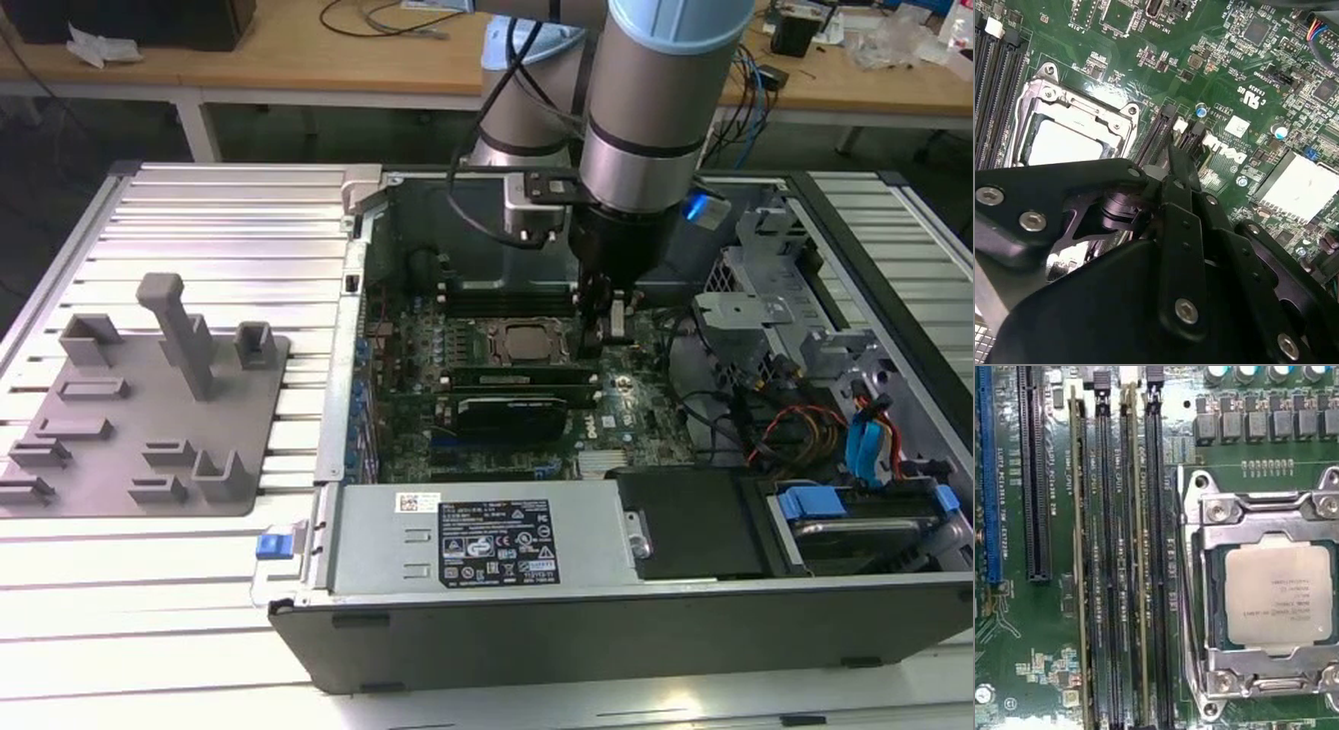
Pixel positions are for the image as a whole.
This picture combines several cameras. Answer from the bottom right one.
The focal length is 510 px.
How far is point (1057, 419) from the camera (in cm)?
20.7
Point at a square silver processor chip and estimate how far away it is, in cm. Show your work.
Position in the image: (1278, 594)
Edge pixels: (1278, 535), (1278, 647)
Span in pixels = 647 - 535 = 112 px
Physical span ≈ 4.5 cm
Depth = focal length × physical span / span in pixels = 510 × 4.5 / 112 = 20.5 cm
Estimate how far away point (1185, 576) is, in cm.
20.7
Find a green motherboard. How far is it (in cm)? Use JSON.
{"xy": [1014, 691], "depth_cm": 20.9}
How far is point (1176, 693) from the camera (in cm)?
21.0
